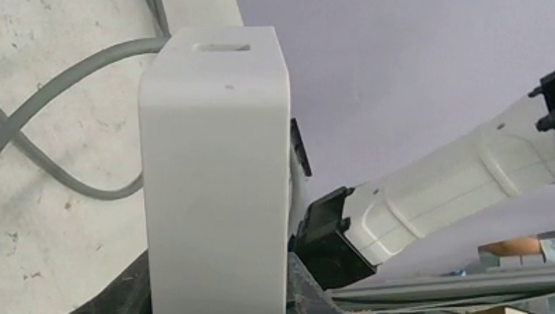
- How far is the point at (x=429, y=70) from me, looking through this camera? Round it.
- Around 80 centimeters
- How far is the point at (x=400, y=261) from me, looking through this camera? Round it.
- Around 101 centimeters
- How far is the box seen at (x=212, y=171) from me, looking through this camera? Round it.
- Around 9 centimeters
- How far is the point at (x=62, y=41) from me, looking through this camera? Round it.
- Around 43 centimeters
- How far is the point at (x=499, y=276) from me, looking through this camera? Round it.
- Around 89 centimeters
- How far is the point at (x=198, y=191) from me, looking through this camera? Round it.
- Around 9 centimeters
